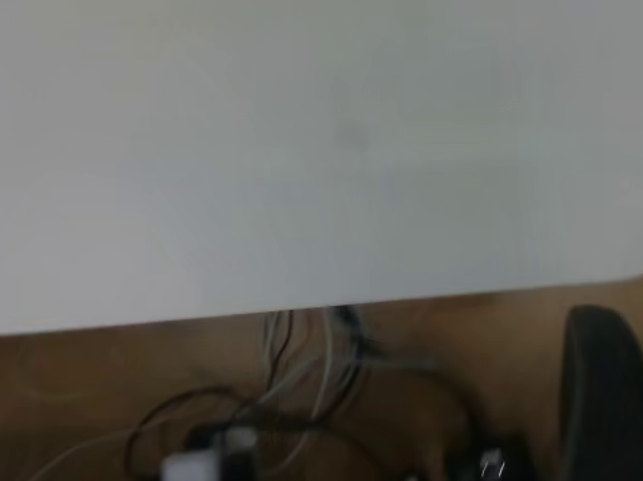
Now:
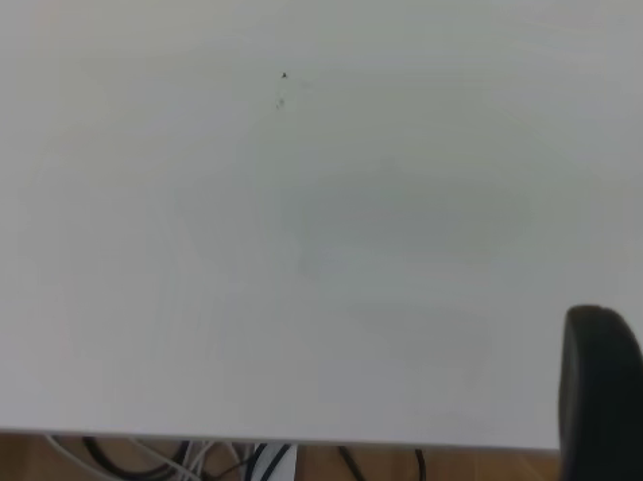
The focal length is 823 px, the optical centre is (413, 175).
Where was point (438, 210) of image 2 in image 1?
[462, 57]
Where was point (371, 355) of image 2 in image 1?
[418, 216]
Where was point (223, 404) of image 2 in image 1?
[289, 283]
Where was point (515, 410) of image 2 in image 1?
[565, 247]
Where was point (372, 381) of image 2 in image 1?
[424, 241]
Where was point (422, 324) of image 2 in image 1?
[463, 178]
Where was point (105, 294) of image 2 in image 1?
[154, 195]
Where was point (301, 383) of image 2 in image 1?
[357, 252]
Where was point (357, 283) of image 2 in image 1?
[393, 148]
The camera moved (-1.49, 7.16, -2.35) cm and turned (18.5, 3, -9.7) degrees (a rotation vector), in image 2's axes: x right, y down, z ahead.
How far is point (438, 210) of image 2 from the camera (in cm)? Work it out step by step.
Match in image 1: (462, 57)
Lens distortion: small
Without the rotation = (462, 57) rotated by (-18.5, -3, 9.7) degrees = (415, 330)
Shift in y = 330 − 210 = 120 px
Pixels from centre = 330 − 175 = 155 px
Depth = (focal length × move down − pixels from centre × move ahead) / shift = (823 × 7.16 − 155 × (-2.35)) / 120 = (5892.68 − (-364.25)) / 120 = 6256.93 / 120 = 52.1 cm
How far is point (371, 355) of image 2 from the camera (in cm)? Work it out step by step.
Match in image 1: (418, 216)
Lens distortion: small
Without the rotation = (418, 216) rotated by (-18.5, -3, 9.7) degrees = (342, 492)
Shift in y = 492 − 355 = 137 px
Pixels from centre = 492 − 175 = 317 px
Depth = (focal length × move down − pixels from centre × move ahead) / shift = (823 × 7.16 − 317 × (-2.35)) / 137 = (5892.68 − (-744.95)) / 137 = 6637.63 / 137 = 48.4 cm
